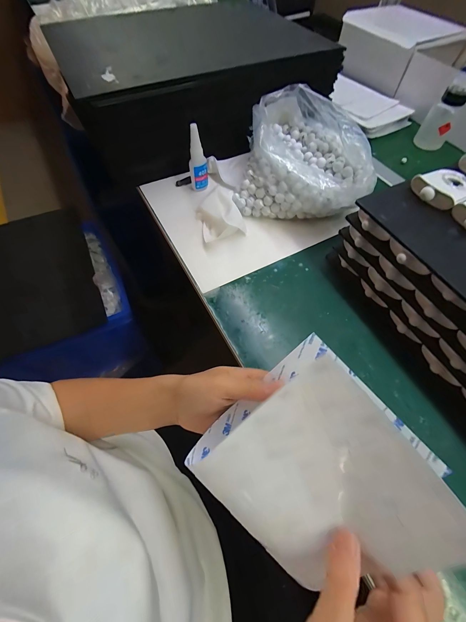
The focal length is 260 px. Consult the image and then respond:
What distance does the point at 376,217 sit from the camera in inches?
12.56

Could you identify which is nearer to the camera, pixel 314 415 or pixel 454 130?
pixel 314 415

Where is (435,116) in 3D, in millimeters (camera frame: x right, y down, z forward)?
(445, -425, 569)

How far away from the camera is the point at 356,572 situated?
6.72 inches

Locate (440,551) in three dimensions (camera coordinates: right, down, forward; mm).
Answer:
(123, 142, 153)

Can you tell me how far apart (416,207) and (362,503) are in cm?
33.1

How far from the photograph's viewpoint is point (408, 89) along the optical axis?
64.9cm

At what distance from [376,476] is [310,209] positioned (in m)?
0.39

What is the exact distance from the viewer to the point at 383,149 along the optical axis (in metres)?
0.60

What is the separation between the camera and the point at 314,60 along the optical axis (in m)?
0.50

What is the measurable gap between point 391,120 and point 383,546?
81.5 cm

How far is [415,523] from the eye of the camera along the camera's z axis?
0.16 meters

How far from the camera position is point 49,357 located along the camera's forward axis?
26.50 inches

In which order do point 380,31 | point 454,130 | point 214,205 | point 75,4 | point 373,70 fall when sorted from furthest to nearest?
point 373,70 > point 380,31 > point 75,4 > point 454,130 > point 214,205

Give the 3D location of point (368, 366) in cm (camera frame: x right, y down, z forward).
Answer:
(17.4, 7.1, 33.5)

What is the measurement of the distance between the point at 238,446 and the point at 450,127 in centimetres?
76.6

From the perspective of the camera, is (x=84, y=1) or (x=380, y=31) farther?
(x=380, y=31)

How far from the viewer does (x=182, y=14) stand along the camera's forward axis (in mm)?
606

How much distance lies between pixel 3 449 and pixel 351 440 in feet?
0.83

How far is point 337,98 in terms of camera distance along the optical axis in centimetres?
63.1

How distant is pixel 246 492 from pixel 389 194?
37.4 centimetres

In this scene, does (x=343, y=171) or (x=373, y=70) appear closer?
(x=343, y=171)

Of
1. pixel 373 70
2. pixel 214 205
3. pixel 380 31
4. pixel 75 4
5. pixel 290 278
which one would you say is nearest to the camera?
pixel 290 278
